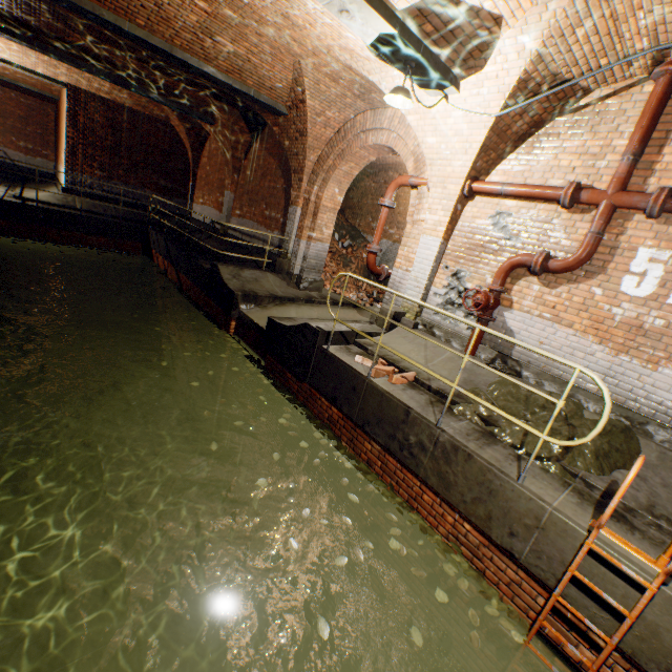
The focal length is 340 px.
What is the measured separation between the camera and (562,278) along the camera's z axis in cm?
504

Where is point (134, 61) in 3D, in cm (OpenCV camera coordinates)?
(-543, -742, 908)

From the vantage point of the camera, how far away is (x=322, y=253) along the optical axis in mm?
10109

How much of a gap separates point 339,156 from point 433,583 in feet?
29.7

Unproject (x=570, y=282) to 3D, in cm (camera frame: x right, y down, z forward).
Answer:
(347, -78, 496)

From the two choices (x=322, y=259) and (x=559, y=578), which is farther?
(x=322, y=259)

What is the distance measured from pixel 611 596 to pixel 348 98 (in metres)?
9.14

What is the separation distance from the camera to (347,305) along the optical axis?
10.5m

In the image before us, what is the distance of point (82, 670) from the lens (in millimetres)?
5039

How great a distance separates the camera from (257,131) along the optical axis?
1197cm

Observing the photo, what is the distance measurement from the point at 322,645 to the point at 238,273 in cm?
794

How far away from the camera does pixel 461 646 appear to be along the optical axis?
3.85m

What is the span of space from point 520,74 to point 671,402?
4597 millimetres

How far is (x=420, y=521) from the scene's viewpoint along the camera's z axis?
420 centimetres

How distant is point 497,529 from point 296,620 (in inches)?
172

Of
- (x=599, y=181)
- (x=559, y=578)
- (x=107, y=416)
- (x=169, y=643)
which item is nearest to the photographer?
(x=559, y=578)

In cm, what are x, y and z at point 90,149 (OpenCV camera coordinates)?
(-1011, -768, 1385)

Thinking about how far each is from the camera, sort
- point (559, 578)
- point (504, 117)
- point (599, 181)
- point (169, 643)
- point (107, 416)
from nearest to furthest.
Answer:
point (559, 578) < point (599, 181) < point (504, 117) < point (169, 643) < point (107, 416)

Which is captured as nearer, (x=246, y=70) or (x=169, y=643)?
(x=169, y=643)

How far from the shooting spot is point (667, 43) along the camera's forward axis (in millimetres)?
3754

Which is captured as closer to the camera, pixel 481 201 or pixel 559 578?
pixel 559 578

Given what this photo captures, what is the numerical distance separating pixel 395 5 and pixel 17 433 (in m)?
12.4

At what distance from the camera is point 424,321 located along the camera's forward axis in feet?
22.0
